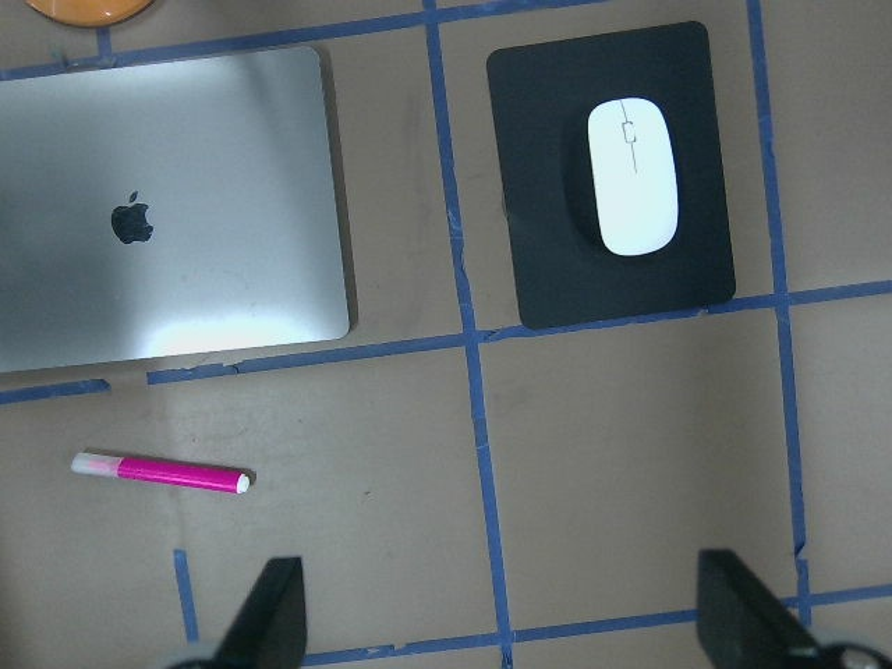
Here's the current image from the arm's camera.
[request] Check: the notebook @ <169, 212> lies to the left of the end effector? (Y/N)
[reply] Y
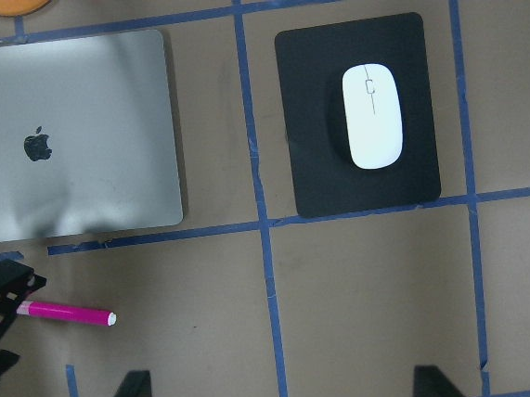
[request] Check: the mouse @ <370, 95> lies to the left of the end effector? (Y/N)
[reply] N
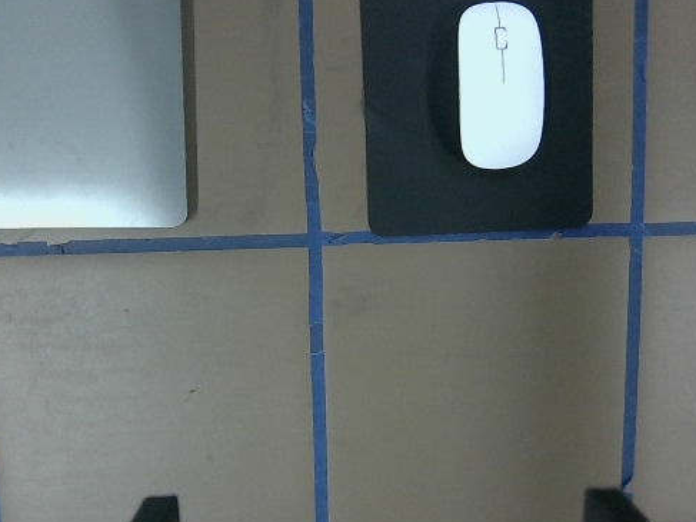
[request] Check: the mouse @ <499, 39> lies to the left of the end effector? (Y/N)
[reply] N
